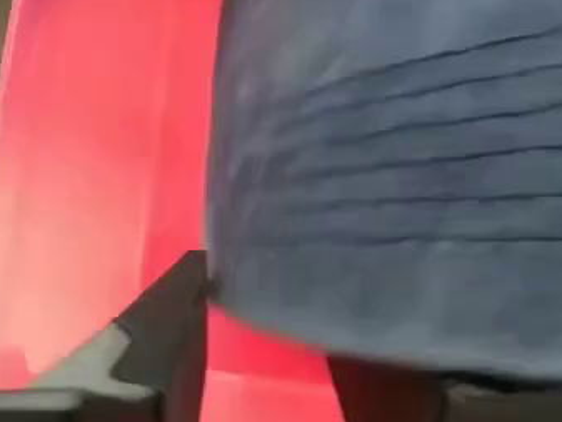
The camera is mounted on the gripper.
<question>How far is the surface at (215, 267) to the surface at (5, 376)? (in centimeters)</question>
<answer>Roughly 11.8 cm</answer>
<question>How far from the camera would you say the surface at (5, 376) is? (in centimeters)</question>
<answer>Roughly 17.1 cm</answer>
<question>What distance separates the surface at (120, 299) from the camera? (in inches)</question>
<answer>Roughly 6.8 in</answer>
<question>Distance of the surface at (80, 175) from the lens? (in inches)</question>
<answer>Roughly 7.0 in</answer>
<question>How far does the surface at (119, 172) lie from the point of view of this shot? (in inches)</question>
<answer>Roughly 7.0 in</answer>
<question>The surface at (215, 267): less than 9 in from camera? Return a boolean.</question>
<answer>True</answer>
